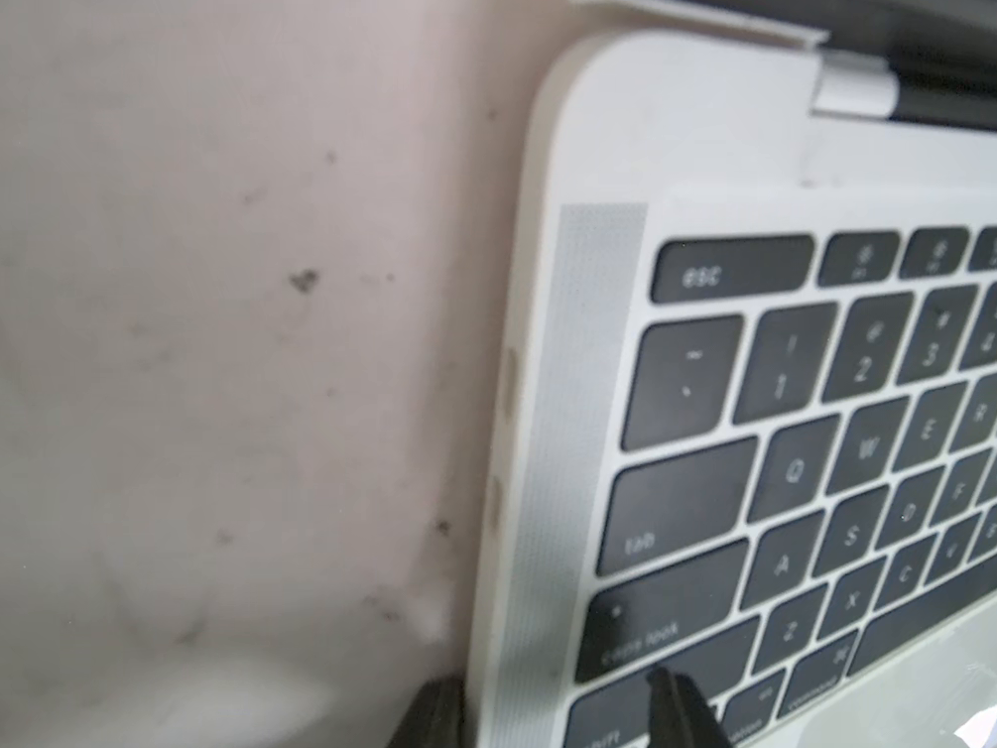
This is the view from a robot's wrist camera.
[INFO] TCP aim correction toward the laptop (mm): right: 51, up: 62
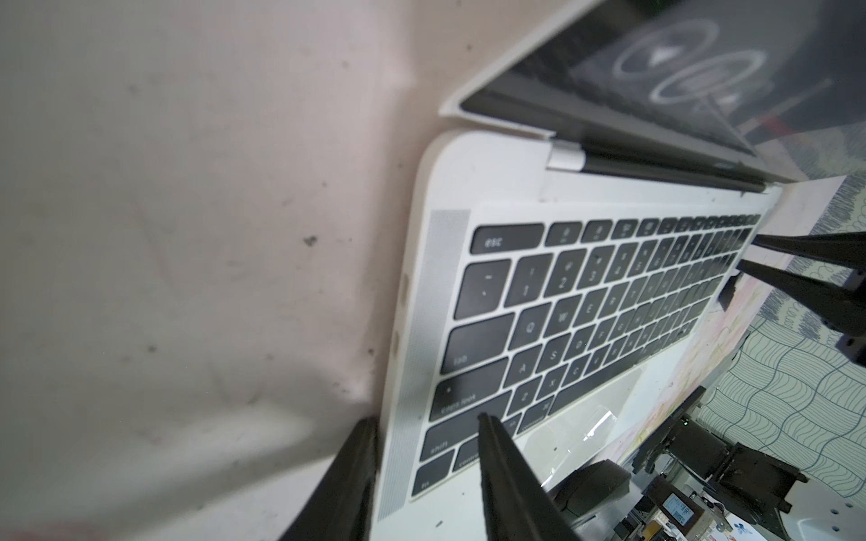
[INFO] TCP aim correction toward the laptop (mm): right: 48, up: 61
